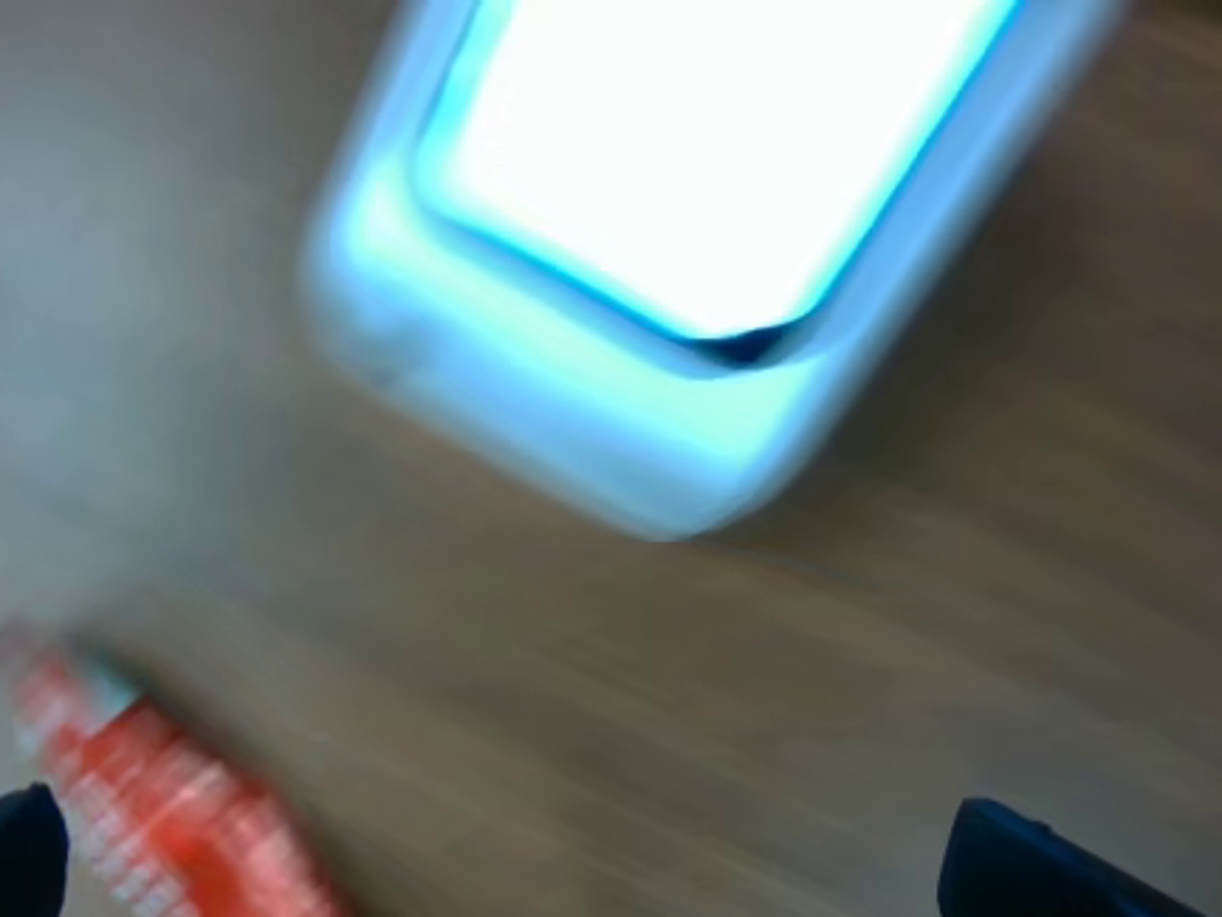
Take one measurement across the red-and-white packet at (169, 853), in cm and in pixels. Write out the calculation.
Actual span ≈ 4.2 cm
Endpoints: (124, 899), (250, 773)
Span in pixels = √((250 − 124)² + (899 − 773)²) = 178 px
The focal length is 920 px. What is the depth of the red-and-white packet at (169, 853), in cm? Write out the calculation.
Distance from the camera = focal length × actual span / span in pixels = 920 × 4.2 / 178 = 21.7 cm
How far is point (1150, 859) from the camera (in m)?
0.215
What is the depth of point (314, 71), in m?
0.225
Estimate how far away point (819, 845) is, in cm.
21.5
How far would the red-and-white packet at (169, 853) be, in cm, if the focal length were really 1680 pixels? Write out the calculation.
Distance from the camera = focal length × actual span / span in pixels = 1680 × 4.2 / 178 = 39.6 cm
